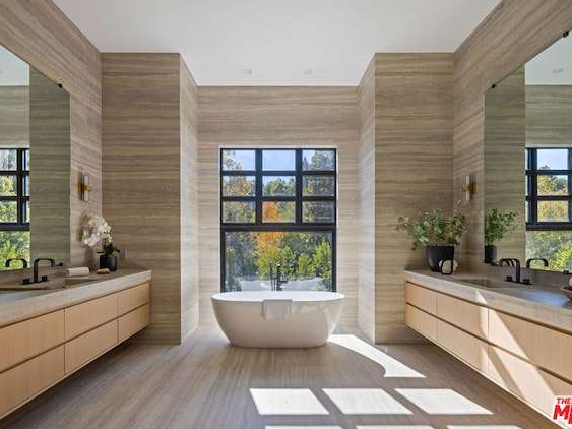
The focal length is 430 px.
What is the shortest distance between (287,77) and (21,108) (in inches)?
118

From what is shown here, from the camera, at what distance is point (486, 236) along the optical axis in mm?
3777

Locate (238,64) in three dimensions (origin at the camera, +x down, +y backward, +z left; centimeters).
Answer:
(-169, -478, 54)

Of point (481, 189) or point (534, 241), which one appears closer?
point (534, 241)

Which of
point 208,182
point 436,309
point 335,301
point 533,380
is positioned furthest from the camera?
point 208,182

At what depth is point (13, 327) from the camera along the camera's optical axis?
2176 millimetres

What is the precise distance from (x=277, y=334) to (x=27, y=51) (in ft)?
10.7

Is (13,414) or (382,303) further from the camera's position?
(382,303)

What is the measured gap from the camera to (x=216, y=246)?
548 centimetres

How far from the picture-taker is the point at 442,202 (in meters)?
4.58

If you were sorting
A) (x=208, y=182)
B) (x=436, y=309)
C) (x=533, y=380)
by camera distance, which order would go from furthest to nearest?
(x=208, y=182), (x=436, y=309), (x=533, y=380)

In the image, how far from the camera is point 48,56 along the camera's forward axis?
3477mm

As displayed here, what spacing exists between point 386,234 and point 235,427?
8.75 ft

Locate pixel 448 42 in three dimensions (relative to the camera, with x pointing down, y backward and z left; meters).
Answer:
(-1.74, -4.35, -1.64)

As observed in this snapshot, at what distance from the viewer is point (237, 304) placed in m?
4.20

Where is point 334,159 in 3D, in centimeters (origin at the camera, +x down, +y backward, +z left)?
(-73, -566, -64)

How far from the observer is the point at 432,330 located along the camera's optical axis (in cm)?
371

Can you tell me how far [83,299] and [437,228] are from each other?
10.5 feet

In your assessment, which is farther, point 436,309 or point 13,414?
point 436,309

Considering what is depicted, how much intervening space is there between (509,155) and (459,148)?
100cm

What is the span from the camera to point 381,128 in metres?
4.59

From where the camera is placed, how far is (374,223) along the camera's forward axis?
4588 mm

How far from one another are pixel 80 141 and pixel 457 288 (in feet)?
11.7
